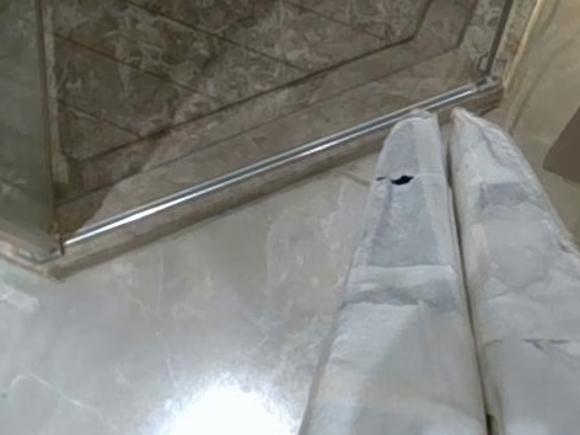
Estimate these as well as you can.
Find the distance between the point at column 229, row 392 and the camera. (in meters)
I'd say 0.90 meters.
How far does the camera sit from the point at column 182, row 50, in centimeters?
Close to 98 centimeters.
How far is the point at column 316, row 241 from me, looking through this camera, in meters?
That's 0.93 meters.
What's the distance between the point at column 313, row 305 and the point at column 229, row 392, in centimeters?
Approximately 13 centimeters.
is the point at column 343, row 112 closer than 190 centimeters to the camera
Yes
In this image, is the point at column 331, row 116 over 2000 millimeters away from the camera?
No
